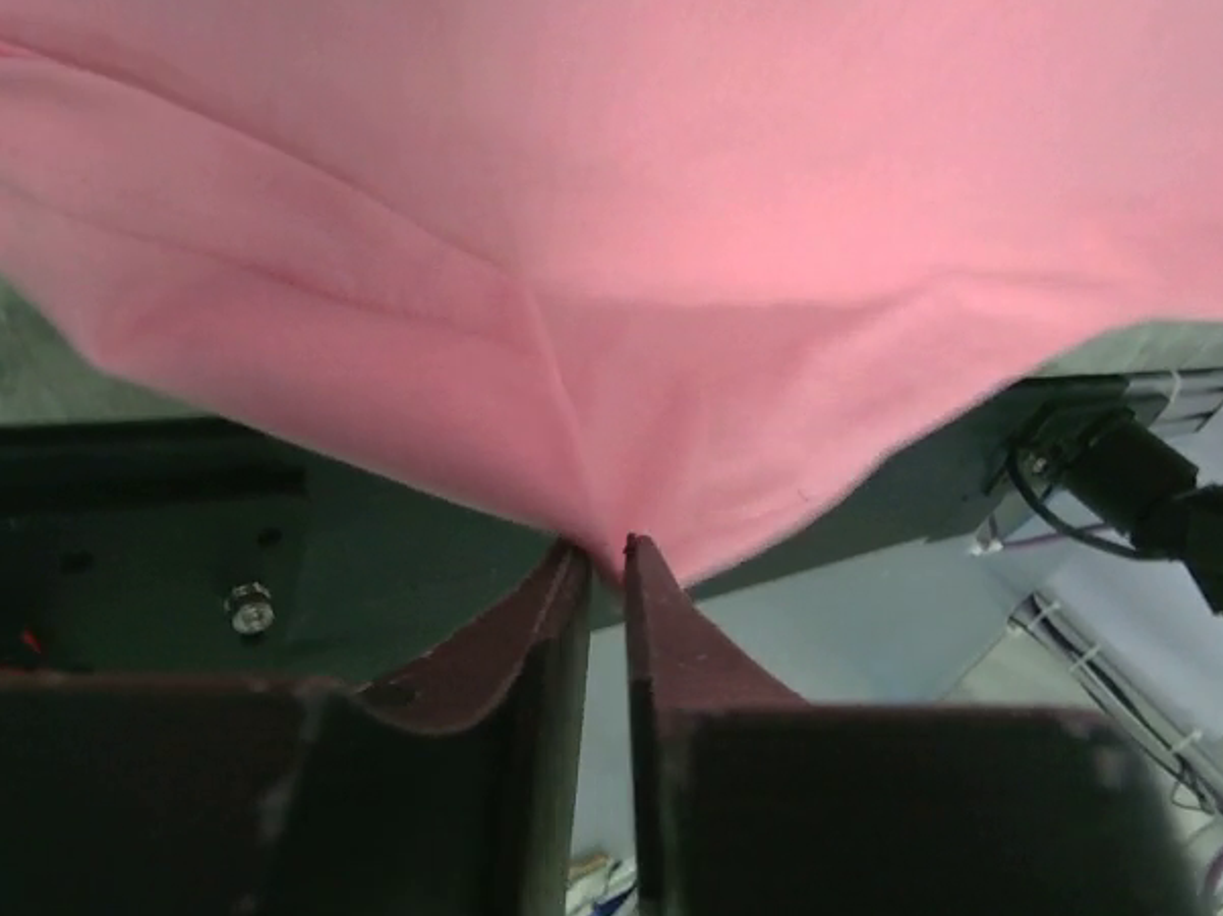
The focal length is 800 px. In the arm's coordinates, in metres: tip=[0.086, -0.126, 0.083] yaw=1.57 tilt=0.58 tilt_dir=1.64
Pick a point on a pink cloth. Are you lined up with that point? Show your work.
Pink cloth: at (599, 249)
Where the gripper would land: (491, 388)
Offset right in the image ≈ 0.042 m
Offset up in the image ≈ 0.007 m
Image right, in the arm's axes = (cos(yaw), sin(yaw)) = (cos(1.57), sin(1.57)) = (0.001, 1.000)
Image up, in the arm's axes = (-sin(yaw), cos(yaw)) = (-1.000, 0.001)
Move = offset right × image right + offset up × image up = 0.042 × (0.001, 1.000) + 0.007 × (-1.000, 0.001) = (-0.007, 0.042) m
Goal = tip + move = (0.086, -0.126) + (-0.007, 0.042) = (0.079, -0.084) m
Length of the move = √((-0.007)² + 0.042²) = 0.043 m
Lined up (within 0.02 m)? 0.043 ≥ 0.02, so no
